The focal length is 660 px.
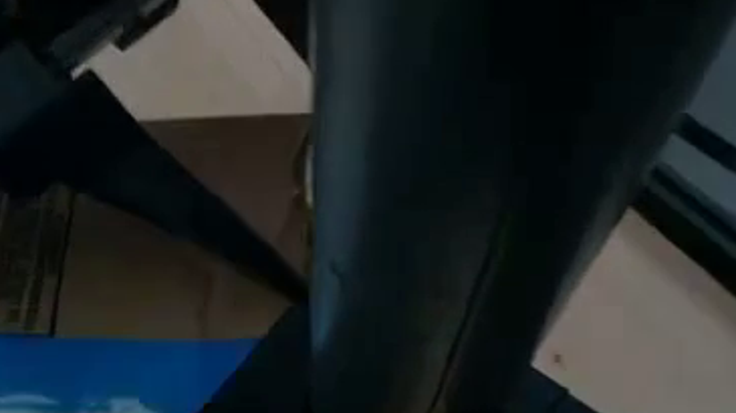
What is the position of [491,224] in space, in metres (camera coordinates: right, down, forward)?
(0.009, 0.001, 0.050)

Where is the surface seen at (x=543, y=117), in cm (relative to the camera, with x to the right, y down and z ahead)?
(1.1, -0.6, 4.4)

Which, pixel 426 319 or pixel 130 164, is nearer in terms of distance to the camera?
pixel 426 319

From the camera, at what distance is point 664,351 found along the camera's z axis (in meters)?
0.299

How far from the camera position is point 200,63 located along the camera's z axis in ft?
1.410

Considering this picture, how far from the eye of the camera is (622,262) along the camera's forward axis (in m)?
0.329

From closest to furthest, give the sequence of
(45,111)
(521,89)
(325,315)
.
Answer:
(521,89)
(325,315)
(45,111)

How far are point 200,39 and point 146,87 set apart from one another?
2.23 inches

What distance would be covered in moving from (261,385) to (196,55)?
1.293ft

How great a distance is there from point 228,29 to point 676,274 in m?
0.316

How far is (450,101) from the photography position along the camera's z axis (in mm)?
44

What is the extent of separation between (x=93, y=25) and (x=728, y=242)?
12.14 inches

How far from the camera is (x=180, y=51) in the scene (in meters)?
0.439

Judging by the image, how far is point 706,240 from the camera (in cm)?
33.6

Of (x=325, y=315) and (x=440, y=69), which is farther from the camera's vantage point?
(x=325, y=315)

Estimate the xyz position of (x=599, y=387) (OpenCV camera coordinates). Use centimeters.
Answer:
(9.7, 7.7, 28.7)

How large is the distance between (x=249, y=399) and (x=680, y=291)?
11.59 inches

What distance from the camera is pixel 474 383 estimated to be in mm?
66

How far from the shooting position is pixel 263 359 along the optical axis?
3.24 inches

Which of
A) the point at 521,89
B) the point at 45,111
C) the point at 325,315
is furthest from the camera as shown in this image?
the point at 45,111

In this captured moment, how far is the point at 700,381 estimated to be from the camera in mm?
290

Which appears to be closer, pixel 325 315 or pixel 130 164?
pixel 325 315

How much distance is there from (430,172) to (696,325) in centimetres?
30.2
